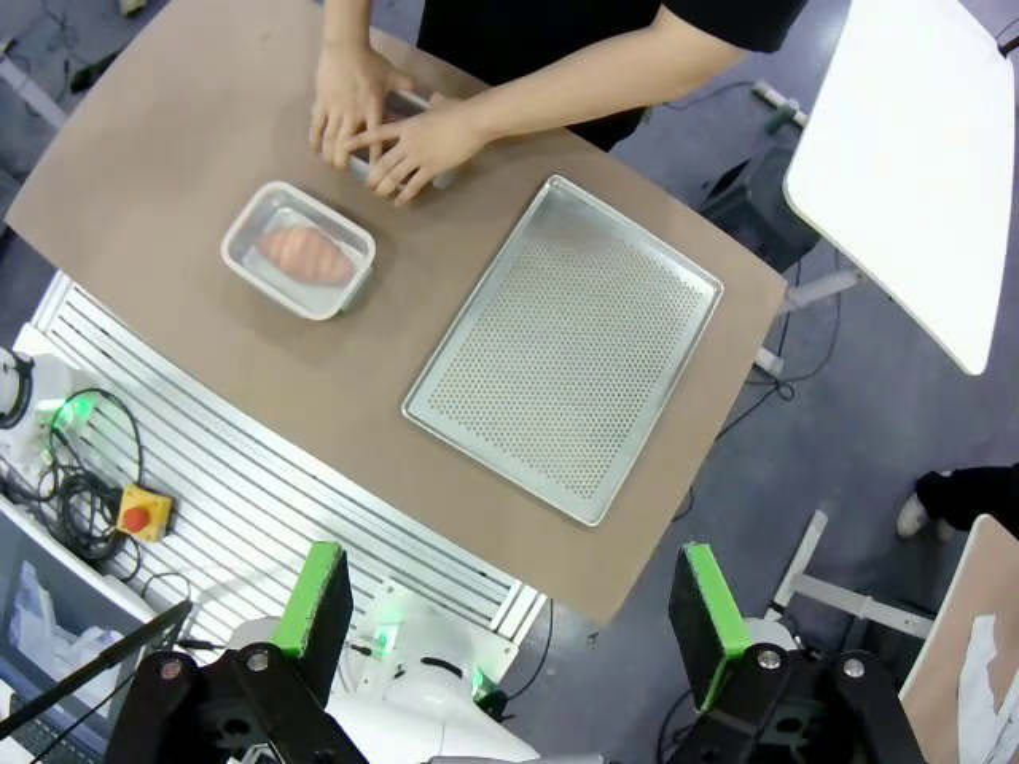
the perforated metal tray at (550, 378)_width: 30.4 centimetres
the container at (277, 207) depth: 73.1 centimetres
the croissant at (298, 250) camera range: 70.4 centimetres
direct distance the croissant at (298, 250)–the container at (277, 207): 9.0 centimetres
